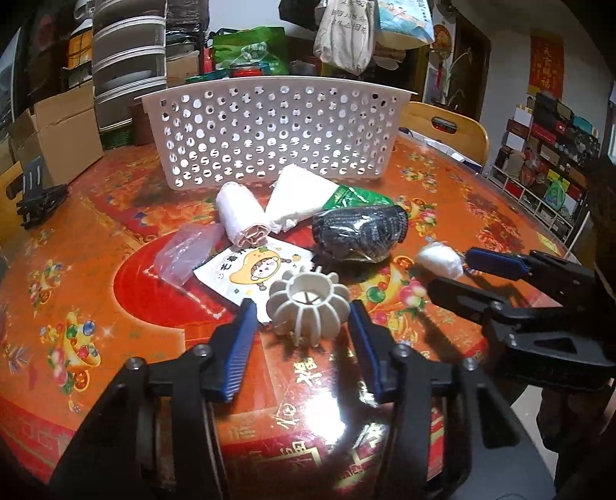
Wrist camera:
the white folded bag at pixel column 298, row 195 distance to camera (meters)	0.198
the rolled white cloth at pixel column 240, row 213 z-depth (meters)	0.168
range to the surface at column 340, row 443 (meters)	0.081
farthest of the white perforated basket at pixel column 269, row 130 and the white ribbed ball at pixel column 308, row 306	white perforated basket
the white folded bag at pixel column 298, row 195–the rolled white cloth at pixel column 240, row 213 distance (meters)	0.055
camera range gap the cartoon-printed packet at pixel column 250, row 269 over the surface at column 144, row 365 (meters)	0.088
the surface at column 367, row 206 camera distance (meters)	0.160
